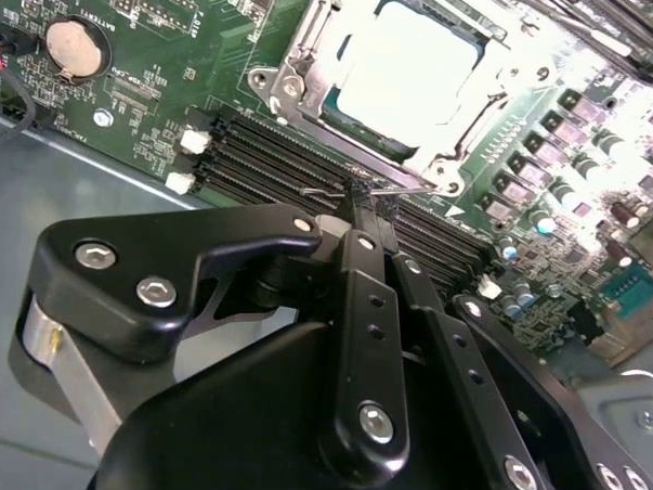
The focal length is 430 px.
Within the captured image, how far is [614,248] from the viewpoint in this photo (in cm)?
19.9

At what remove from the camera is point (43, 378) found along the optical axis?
7.9 cm

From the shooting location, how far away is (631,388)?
18.5 cm

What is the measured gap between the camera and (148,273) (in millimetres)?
75

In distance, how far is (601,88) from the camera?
0.165 metres

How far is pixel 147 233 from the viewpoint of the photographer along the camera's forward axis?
8.3 cm

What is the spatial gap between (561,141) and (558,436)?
126 millimetres

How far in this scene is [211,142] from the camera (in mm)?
170

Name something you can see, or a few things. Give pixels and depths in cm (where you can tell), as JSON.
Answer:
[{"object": "silver cpu cover", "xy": [302, 52], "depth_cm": 15.7}, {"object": "thin wire locking lever", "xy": [313, 191]}]

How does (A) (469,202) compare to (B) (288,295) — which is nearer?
(B) (288,295)

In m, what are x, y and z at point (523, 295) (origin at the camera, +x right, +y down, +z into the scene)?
(0.098, 0.025, 0.213)

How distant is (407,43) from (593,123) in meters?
0.085

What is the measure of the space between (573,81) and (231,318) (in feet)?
0.510

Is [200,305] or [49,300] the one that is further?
[200,305]

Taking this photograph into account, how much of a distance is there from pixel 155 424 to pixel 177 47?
0.151m

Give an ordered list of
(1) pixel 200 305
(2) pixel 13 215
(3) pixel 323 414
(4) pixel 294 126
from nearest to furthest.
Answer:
(3) pixel 323 414
(1) pixel 200 305
(2) pixel 13 215
(4) pixel 294 126

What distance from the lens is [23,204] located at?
15.0 cm

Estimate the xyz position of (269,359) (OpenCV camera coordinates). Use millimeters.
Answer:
(-10, 20, 74)
